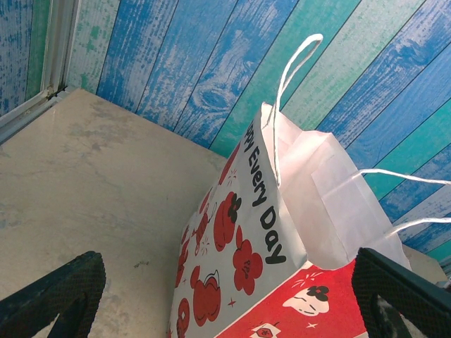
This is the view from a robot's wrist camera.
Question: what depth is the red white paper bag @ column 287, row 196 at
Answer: 37.7 cm

